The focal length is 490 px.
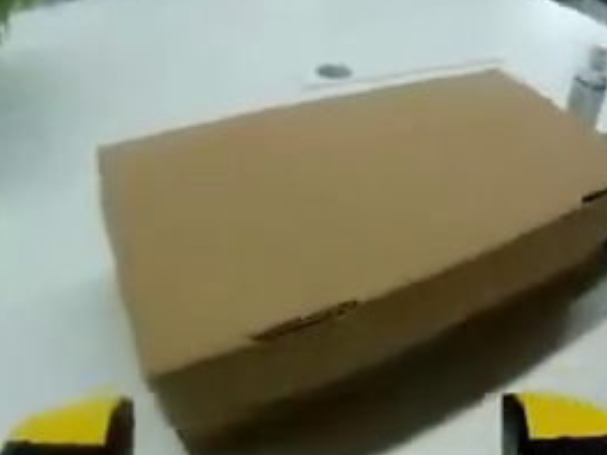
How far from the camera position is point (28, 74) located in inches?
22.23

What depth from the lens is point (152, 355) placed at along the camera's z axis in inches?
6.29

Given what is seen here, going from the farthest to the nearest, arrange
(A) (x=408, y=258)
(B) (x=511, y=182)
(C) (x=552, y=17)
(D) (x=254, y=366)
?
(C) (x=552, y=17)
(B) (x=511, y=182)
(A) (x=408, y=258)
(D) (x=254, y=366)

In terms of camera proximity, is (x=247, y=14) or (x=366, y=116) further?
(x=247, y=14)

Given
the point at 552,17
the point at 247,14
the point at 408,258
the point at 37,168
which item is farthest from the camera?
the point at 552,17

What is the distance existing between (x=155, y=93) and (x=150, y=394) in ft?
1.199

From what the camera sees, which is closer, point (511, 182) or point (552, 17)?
point (511, 182)

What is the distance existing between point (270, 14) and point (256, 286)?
0.644 metres

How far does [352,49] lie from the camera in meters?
0.610

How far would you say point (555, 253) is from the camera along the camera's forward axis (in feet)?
0.761

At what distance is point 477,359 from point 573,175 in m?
0.117

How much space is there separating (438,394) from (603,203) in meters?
0.138

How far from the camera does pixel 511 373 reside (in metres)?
0.251

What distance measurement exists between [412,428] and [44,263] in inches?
10.32

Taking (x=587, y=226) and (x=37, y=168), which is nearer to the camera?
(x=587, y=226)

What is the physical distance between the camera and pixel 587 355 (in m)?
0.256

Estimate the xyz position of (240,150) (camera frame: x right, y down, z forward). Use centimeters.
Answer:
(-3.3, -4.0, 25.2)

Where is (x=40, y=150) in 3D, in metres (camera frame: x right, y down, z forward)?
(-0.257, -0.070, 0.420)

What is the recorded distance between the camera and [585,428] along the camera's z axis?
9.7 centimetres

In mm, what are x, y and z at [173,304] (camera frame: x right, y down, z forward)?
(-49, 29, 177)

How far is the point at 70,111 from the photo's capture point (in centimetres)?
48.0

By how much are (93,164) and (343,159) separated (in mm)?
260

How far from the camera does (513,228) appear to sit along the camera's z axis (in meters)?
0.207
